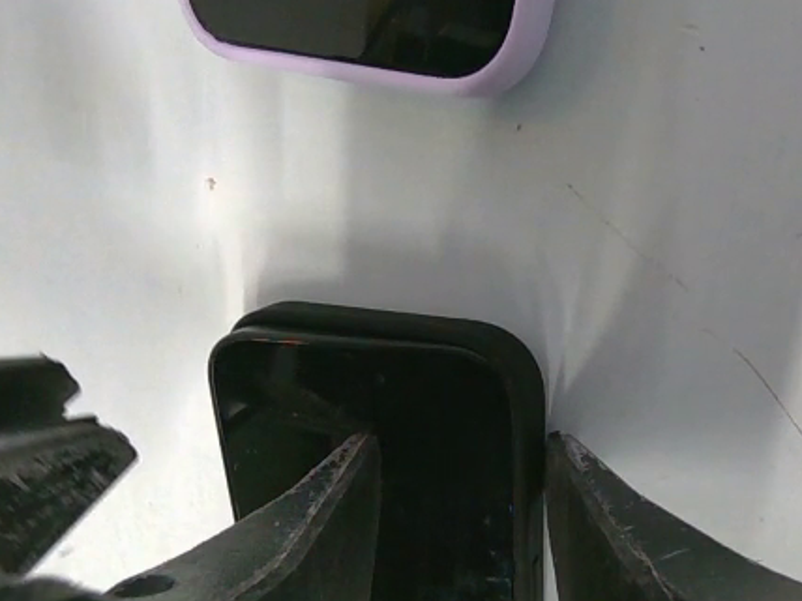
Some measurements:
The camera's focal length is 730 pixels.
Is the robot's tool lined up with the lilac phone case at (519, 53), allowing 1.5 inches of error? No
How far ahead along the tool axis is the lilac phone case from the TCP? 1.4 inches
